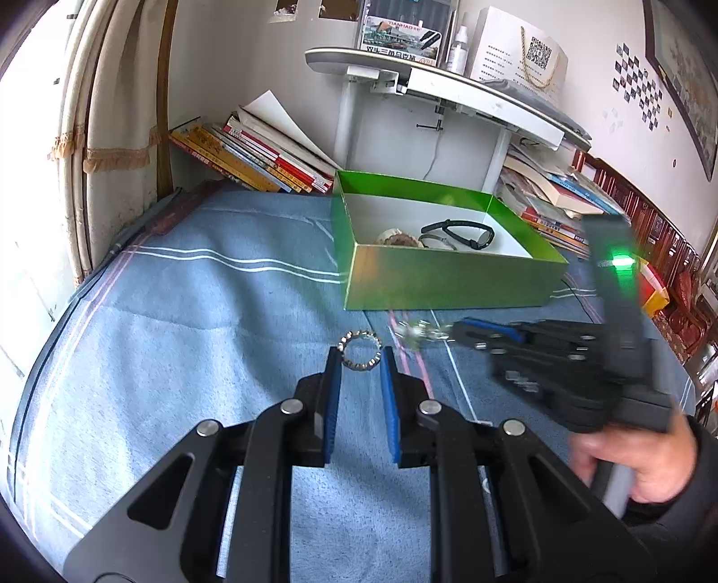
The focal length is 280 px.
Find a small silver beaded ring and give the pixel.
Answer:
(359, 349)

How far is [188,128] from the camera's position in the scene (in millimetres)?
363

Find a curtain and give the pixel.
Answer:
(117, 135)

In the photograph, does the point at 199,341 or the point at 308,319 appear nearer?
the point at 199,341

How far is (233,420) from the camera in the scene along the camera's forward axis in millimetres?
153

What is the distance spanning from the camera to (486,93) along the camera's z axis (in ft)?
0.808

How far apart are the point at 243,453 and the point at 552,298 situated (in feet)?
1.384

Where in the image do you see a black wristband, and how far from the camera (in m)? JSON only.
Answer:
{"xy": [467, 233], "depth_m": 0.415}

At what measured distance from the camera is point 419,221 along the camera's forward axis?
1.350 feet

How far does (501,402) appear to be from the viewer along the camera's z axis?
198 millimetres

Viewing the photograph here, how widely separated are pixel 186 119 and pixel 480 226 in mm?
547

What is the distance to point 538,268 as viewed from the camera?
0.262 metres

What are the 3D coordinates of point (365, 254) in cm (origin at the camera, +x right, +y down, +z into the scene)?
(0.6, -2.4, 21.8)

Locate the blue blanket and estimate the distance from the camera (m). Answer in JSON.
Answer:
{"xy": [202, 314], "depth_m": 0.222}

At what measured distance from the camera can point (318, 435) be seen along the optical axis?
71 mm

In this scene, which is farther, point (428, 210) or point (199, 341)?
point (428, 210)

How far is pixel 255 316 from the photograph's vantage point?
0.231 metres

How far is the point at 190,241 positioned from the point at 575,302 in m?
0.567

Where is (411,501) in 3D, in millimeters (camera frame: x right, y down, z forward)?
(33, 136, 131)

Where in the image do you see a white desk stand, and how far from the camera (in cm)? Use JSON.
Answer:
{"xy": [426, 85], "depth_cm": 24.4}

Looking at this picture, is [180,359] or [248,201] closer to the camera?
[180,359]

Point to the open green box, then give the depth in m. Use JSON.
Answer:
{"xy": [449, 278], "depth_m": 0.249}

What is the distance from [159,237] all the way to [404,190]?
1.177 ft
